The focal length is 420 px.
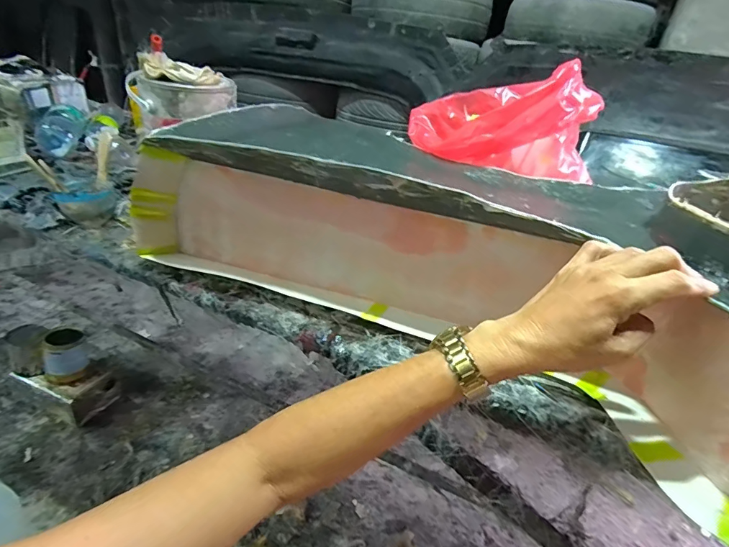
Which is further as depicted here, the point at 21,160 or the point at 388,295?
the point at 21,160

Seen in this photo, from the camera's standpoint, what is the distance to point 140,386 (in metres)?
1.281

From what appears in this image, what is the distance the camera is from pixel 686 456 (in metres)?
0.362

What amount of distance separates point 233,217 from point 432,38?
1.334 m

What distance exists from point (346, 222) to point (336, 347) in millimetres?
148

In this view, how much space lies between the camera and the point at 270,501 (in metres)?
0.326

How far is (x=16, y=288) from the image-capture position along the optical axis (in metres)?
1.564

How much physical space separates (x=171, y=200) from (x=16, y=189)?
13.28 inches

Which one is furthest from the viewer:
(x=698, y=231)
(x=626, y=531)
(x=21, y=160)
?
(x=626, y=531)

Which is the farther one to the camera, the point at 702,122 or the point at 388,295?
the point at 702,122

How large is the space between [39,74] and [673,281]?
1.395 meters

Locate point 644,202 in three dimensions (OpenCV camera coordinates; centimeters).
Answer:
(34.6, -8.7, 52.2)

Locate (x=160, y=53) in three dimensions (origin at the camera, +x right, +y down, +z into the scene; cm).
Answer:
(-44.1, -47.5, 90.8)

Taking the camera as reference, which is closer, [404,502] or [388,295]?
[388,295]

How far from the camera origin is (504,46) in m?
1.377

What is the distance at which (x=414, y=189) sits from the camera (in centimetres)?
42.9

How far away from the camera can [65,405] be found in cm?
115.4

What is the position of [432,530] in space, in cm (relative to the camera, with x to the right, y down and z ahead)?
(16.3, 61.4, 100.5)

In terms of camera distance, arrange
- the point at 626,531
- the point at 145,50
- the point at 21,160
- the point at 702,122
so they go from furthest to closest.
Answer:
the point at 702,122 > the point at 626,531 > the point at 145,50 > the point at 21,160

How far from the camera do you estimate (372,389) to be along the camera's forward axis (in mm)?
339

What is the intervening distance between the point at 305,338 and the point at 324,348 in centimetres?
2.7

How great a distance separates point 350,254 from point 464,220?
0.149 metres

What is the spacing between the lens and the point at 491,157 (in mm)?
590
